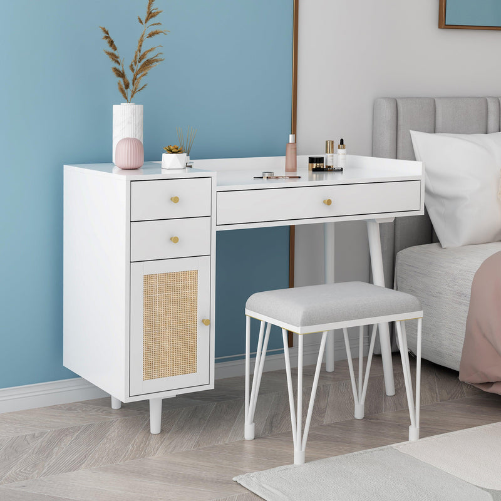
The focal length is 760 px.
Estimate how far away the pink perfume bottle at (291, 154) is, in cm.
274.8
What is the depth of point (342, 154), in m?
2.828
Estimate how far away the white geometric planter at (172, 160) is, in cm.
232.0
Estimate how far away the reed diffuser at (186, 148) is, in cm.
273.2
